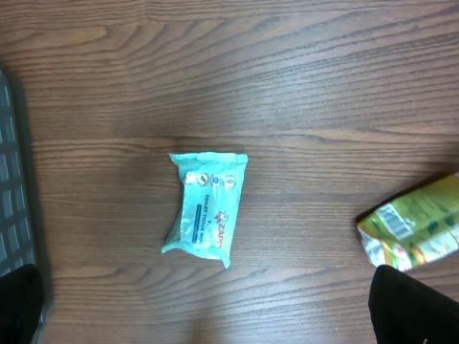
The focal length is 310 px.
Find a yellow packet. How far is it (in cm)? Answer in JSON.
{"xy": [447, 214], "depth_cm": 30.8}
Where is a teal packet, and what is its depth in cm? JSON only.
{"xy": [211, 171], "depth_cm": 34.3}
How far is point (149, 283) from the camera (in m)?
0.389
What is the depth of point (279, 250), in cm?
36.7
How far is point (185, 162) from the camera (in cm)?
34.9
